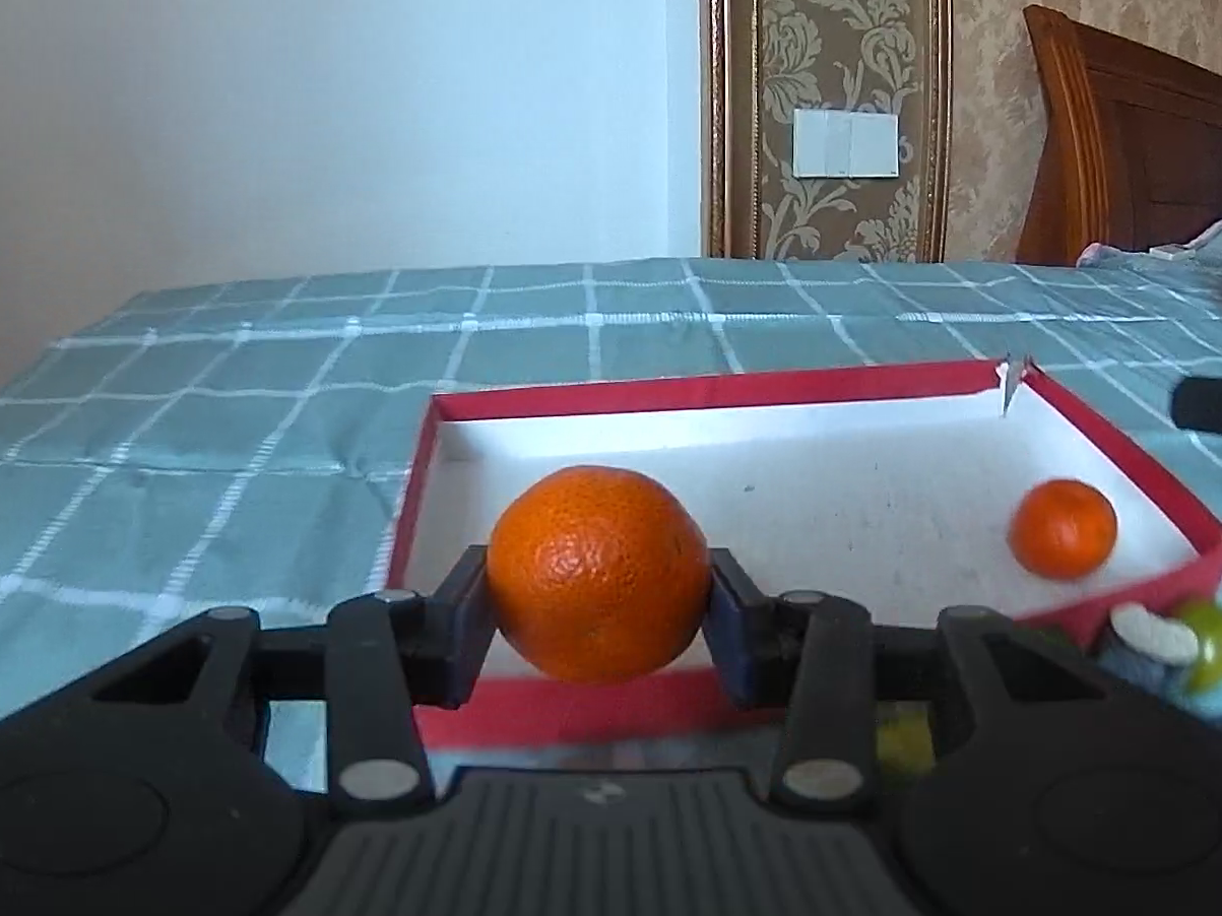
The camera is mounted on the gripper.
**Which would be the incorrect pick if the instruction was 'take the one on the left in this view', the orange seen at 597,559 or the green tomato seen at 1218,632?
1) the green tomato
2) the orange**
1)

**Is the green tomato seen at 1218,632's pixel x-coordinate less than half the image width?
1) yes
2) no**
2)

